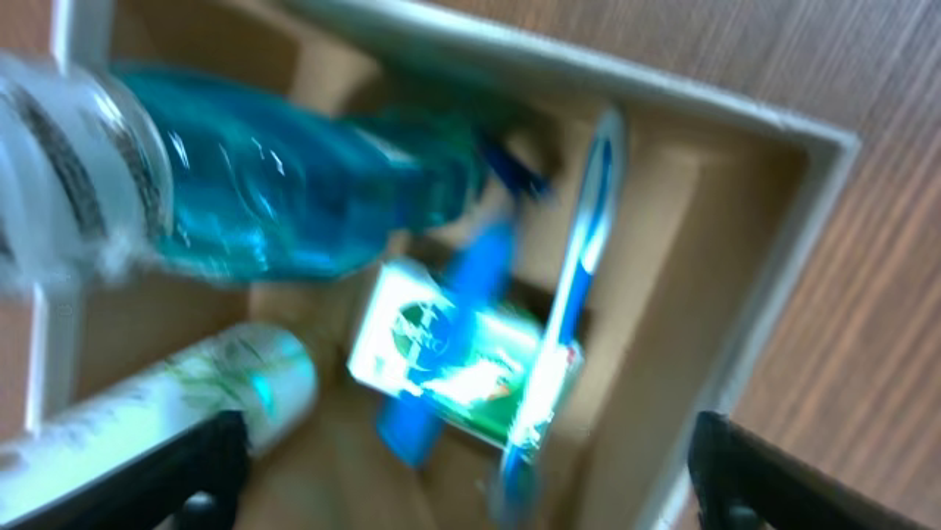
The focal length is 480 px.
### From the viewpoint of someone looking out from the camera, is the bottle at 299,184 on their left or right?
left

### Suppose a half-photo thumbnail must exclude the part of the container at 691,211. Which half, right or left, should it show?
left

### If you ran np.fliplr on the photo, which side would the bottle at 299,184 appear on, left or right?
right

### Want the container at 691,211 closer to the image centre? Push it from which side, left or right?
right

